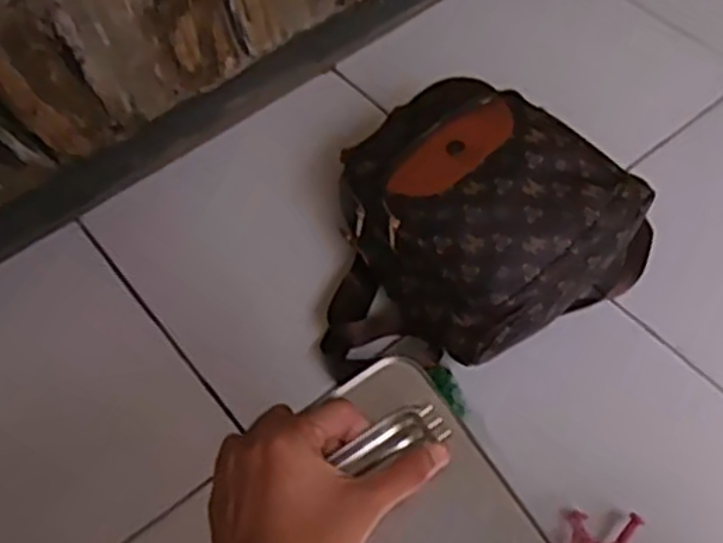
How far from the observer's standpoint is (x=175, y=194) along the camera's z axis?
3.511 feet

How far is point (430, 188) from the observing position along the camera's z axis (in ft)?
2.678

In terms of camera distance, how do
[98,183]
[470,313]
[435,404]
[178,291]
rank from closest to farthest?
[435,404]
[470,313]
[98,183]
[178,291]

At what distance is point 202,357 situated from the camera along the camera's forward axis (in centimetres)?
115.5

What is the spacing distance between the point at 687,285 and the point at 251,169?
1.836ft

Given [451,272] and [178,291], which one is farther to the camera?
[178,291]

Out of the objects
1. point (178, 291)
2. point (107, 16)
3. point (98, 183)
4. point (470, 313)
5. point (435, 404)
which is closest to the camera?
point (435, 404)

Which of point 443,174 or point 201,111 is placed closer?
point 443,174

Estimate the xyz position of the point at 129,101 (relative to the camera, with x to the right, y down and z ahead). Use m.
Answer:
(-0.270, -0.197, 0.979)

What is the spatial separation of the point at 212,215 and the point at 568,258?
0.504 m

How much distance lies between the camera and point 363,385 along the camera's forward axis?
0.421 meters

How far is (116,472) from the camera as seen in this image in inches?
46.72

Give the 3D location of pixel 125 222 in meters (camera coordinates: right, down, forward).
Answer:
(-0.295, -0.061, 1.050)

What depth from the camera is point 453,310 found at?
806 millimetres

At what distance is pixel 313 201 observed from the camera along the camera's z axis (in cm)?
115.1

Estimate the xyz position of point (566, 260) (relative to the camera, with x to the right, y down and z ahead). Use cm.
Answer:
(19.8, -1.1, 80.0)

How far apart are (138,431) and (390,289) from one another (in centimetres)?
52.0

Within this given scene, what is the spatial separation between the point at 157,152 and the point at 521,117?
1.498 ft

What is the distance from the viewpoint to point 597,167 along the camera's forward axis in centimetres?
81.3

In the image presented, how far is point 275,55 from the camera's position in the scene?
42.21 inches

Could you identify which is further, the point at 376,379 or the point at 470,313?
the point at 470,313

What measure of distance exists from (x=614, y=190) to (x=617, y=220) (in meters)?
0.030

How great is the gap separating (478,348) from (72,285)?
540mm
